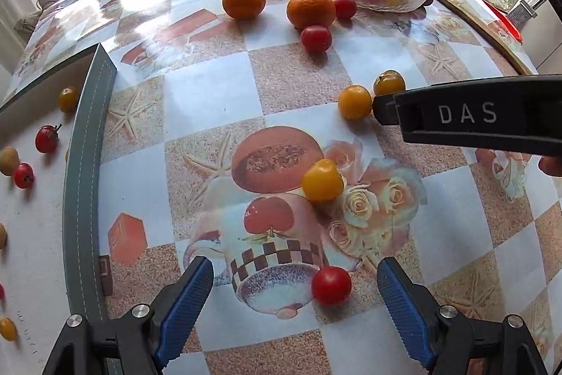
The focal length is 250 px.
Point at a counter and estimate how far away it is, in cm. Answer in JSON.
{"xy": [210, 99], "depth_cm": 15.4}
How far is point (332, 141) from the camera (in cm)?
14.9
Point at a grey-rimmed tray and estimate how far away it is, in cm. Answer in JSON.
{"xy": [83, 174], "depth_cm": 11.5}
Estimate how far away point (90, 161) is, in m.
0.125
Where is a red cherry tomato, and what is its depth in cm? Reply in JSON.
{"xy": [331, 285], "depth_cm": 11.1}
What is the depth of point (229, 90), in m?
0.157
